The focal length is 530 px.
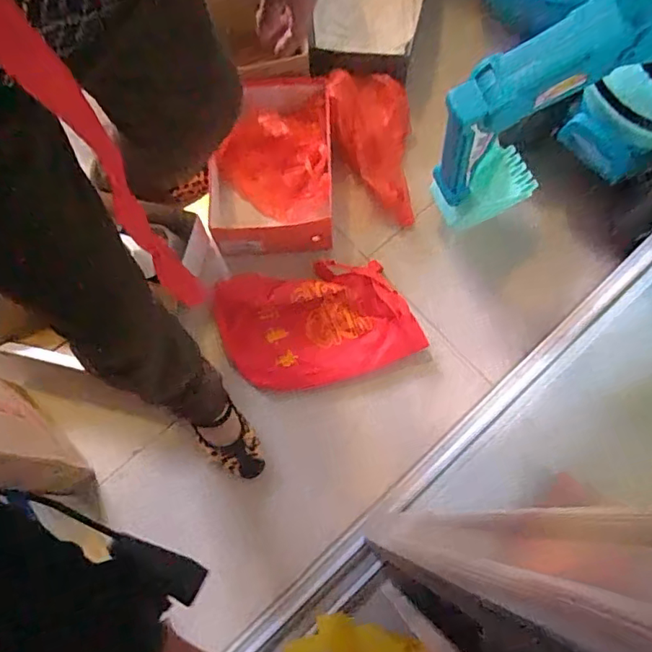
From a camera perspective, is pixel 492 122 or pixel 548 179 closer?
pixel 492 122

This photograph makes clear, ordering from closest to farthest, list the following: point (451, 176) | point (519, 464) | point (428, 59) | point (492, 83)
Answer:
point (492, 83), point (451, 176), point (519, 464), point (428, 59)

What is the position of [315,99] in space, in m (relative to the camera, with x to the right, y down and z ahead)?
(-0.021, -0.408, 1.057)

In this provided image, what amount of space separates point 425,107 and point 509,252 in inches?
16.92

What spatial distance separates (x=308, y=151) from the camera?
41.45 inches

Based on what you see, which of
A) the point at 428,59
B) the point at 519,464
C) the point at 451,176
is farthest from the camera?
the point at 428,59

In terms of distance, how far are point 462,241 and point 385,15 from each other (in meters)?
0.508

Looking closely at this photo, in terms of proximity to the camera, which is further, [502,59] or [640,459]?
[640,459]

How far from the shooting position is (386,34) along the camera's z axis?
121.1 cm

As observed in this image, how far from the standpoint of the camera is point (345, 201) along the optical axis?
1099 millimetres

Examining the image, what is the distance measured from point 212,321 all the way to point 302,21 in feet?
1.710

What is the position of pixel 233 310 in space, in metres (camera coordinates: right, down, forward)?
(-0.173, -0.024, 1.006)

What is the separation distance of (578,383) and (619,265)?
0.348 metres

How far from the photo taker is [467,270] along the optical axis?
42.22 inches

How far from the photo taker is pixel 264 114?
3.429 ft

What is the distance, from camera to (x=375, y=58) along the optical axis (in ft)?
3.669

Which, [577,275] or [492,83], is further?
[577,275]

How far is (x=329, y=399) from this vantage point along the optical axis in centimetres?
102.0

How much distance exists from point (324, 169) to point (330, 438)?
50.0 centimetres

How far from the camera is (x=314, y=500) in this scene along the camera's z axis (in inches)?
36.94

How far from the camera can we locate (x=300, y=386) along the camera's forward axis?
3.231 feet

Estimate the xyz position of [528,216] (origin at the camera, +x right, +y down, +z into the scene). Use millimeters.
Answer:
(396, -207, 1095)

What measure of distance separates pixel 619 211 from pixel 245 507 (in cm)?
85.1
